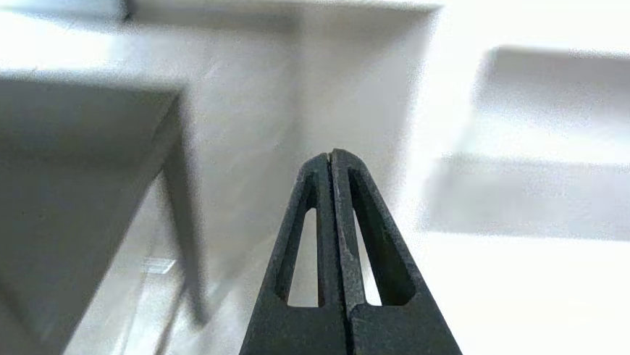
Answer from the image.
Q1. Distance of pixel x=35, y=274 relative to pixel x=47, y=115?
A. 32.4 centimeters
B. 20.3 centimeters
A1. B

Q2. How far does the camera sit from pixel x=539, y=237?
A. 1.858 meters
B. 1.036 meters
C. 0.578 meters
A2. C

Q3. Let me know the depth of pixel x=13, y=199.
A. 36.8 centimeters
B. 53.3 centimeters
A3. A

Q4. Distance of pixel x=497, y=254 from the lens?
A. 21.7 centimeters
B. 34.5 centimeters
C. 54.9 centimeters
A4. C

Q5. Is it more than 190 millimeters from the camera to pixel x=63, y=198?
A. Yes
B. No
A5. A

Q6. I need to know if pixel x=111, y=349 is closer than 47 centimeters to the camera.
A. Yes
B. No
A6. B

